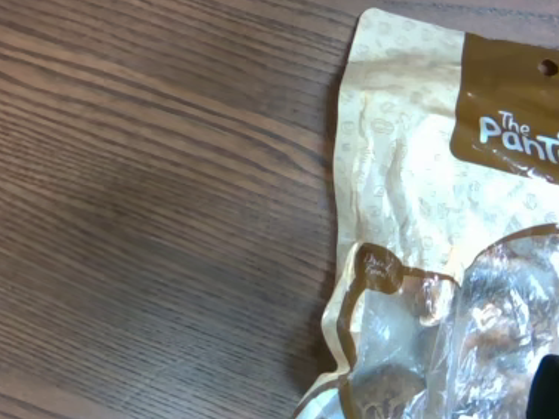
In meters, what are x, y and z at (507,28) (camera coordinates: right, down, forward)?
(0.095, -0.076, 0.208)

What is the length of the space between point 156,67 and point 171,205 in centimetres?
6.3

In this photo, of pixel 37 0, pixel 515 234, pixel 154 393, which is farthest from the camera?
pixel 154 393

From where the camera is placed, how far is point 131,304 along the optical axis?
230 mm

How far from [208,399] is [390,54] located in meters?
0.182

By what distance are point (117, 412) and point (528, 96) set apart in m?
0.238

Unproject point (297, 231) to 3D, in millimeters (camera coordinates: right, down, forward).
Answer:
(8, 10, 222)

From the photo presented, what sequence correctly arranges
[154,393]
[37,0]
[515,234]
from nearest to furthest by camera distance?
[515,234], [37,0], [154,393]

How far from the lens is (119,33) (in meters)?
0.214

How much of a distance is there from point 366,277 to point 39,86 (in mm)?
173

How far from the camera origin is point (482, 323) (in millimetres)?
193

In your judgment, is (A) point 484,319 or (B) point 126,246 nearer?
(A) point 484,319

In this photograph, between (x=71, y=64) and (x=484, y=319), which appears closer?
(x=484, y=319)

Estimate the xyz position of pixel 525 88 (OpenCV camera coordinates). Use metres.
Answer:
(0.100, -0.050, 0.203)

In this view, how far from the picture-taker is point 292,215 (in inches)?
8.72

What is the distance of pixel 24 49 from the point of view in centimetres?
21.7

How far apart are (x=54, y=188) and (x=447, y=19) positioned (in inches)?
7.58

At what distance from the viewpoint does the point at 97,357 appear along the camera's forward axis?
23.4 cm

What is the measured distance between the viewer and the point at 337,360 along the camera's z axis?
0.210 metres

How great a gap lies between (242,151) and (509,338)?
0.134 metres

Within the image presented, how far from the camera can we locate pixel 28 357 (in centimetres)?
23.6

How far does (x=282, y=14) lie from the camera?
21.1 cm
